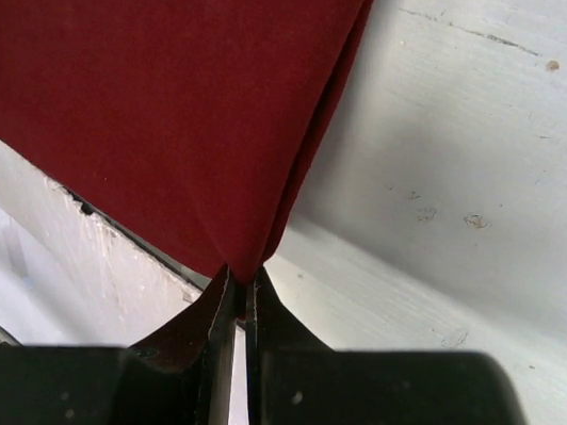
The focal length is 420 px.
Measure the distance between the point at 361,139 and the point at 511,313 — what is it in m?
0.077

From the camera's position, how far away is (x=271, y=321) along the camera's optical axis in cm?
9.0

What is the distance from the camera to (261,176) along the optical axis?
0.149 m

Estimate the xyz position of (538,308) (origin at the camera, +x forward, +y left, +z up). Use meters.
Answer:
(0.135, -0.082, -0.031)

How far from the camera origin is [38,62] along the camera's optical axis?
20.1 centimetres

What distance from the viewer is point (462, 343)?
0.519ft

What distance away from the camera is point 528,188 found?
0.122 metres

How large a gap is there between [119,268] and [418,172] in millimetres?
225

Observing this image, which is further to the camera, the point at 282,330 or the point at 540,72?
the point at 540,72

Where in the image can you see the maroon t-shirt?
(157, 93)

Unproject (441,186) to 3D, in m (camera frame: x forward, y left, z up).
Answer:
(0.136, -0.050, 0.008)

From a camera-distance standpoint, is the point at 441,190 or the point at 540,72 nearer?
the point at 540,72

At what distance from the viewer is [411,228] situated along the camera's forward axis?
148 millimetres

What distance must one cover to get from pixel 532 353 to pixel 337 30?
12.4 cm

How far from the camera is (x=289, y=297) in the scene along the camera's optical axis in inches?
8.00

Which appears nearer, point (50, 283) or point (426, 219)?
point (426, 219)

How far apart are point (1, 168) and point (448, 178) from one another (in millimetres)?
351

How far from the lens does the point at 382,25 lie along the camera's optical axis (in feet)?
0.406
